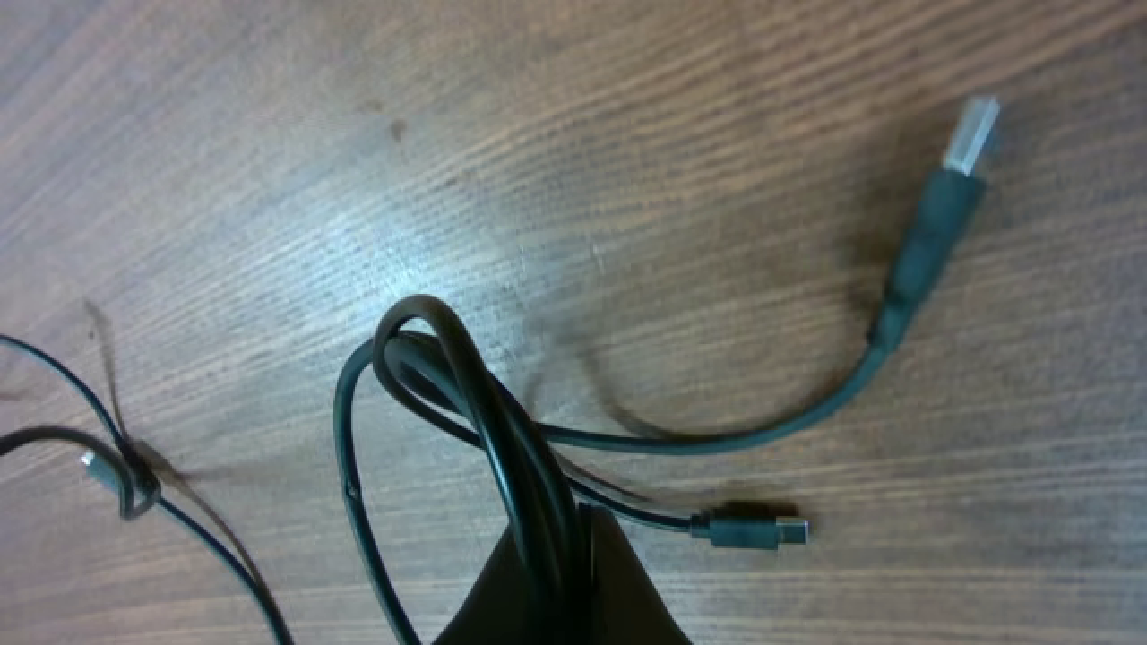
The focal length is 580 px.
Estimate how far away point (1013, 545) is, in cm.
12.2
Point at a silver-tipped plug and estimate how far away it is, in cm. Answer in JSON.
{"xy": [981, 108], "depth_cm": 11.4}
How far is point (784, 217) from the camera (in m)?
0.132
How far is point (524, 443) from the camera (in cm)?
8.3
